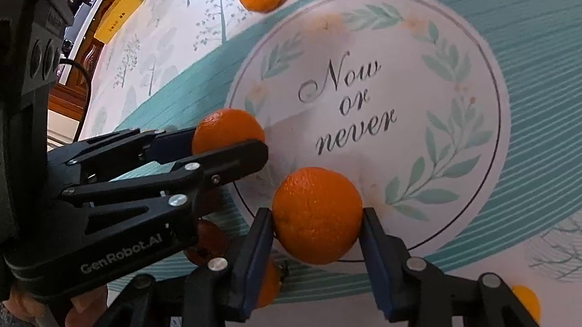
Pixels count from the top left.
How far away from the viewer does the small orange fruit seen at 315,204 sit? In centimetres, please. 10.2
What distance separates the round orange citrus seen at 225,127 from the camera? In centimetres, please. 14.2
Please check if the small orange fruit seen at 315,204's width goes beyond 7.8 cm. No.
